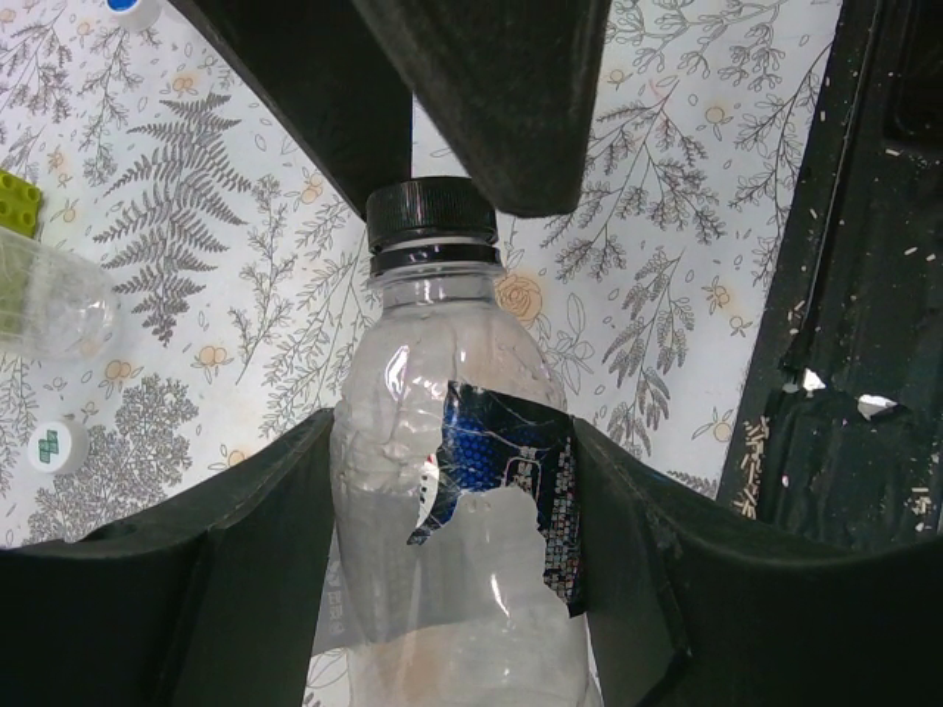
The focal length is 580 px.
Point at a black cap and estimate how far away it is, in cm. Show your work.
Pixel: (423, 206)
Edges: (427, 177), (432, 234)
Span in pixels = sqrt((432 - 427)**2 + (234 - 177)**2) = 57 px
Real span ~ 1.2 cm
Depth = focal length * real span / span in pixels = 580 * 1.2 / 57 = 12.2 cm
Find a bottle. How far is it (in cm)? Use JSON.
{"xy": [463, 625], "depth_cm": 10.6}
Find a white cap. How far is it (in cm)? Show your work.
Pixel: (56, 449)
Edges: (58, 420), (58, 473)
Span in pixels = 473 - 420 = 53 px
Real span ~ 2.9 cm
Depth = focal length * real span / span in pixels = 580 * 2.9 / 53 = 31.7 cm
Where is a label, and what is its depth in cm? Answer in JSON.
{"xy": [503, 441], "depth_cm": 10.7}
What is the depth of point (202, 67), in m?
0.36
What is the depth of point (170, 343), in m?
0.32
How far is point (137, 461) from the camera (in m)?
0.31
